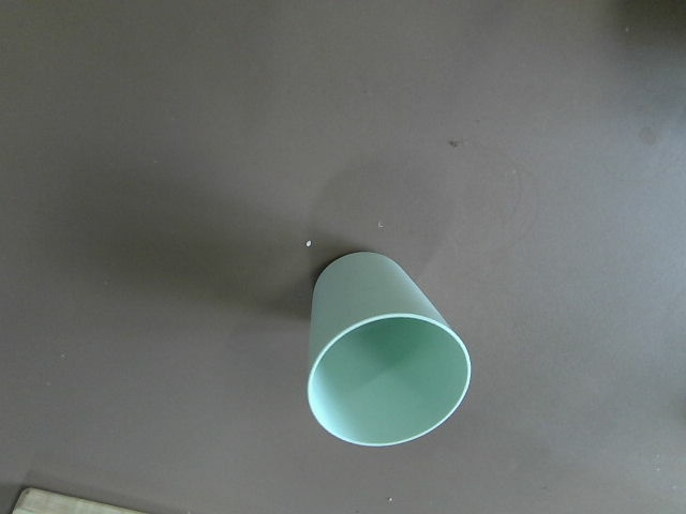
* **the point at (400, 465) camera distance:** 0.374 meters
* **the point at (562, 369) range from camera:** 0.352 meters
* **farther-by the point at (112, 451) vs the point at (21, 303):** 0.056 meters
